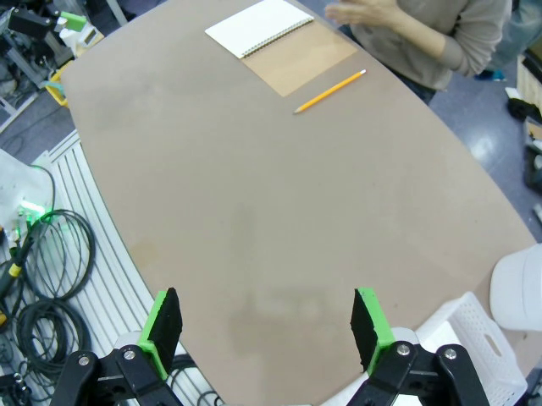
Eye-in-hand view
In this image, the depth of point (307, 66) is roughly 22.0 in.
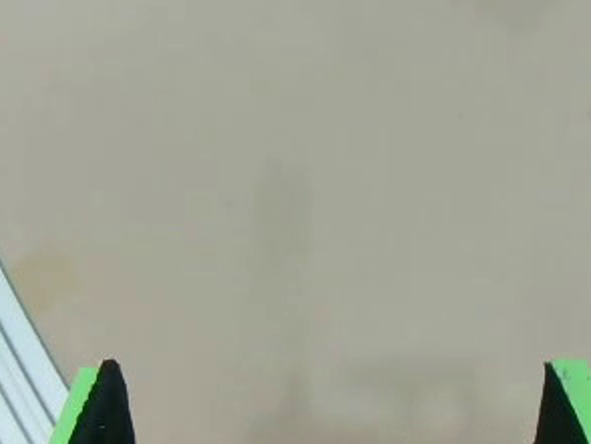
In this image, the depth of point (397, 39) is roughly 19.5 in.
